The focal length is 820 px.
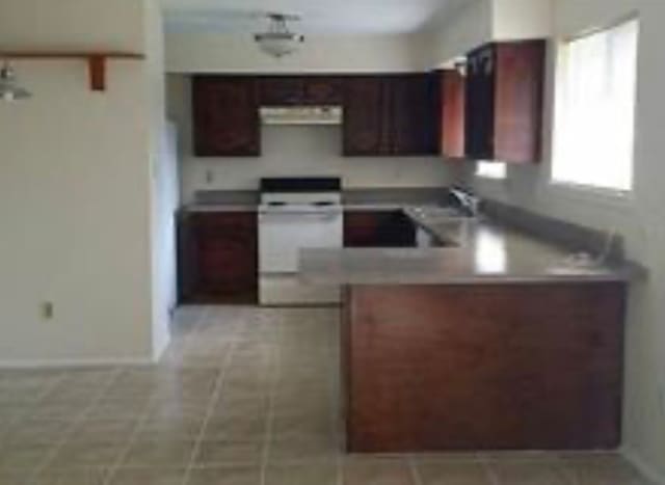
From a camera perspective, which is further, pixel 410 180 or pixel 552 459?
pixel 410 180

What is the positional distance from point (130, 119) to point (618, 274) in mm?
3146

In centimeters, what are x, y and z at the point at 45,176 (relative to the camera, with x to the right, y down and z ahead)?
(-182, -42, 522)

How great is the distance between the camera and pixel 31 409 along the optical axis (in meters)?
4.49

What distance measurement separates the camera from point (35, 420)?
432 centimetres

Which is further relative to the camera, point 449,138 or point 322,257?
point 449,138

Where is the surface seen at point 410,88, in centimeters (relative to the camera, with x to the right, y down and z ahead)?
(73, -144, 768)

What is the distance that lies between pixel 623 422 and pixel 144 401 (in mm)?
2531

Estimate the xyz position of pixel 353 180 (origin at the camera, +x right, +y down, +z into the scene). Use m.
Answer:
(0.21, -0.61, 8.03)

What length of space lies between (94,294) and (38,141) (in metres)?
1.03

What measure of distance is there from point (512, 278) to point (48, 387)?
289 centimetres

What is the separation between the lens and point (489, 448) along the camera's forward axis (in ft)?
12.5

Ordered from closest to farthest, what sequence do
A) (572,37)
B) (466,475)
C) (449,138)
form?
(466,475) → (572,37) → (449,138)

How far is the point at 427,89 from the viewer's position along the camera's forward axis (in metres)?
7.67

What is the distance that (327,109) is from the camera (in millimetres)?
7613

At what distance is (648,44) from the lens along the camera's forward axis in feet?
11.6

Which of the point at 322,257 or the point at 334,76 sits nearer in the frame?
the point at 322,257

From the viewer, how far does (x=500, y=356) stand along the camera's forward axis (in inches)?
148

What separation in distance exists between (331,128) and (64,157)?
3.30m

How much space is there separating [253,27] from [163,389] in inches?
133

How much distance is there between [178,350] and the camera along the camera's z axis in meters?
5.78

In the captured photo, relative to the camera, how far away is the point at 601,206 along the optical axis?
13.3 ft

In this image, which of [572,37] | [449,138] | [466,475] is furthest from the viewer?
[449,138]
